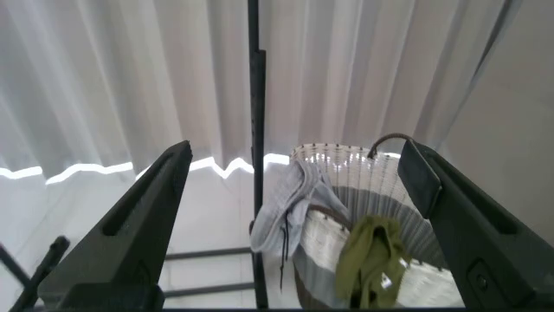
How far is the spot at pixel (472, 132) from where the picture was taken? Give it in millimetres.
1186
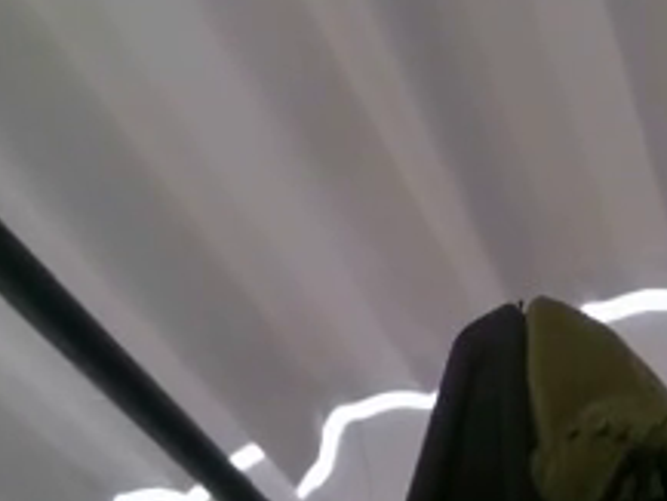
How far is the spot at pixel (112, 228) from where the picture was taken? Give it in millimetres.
1214
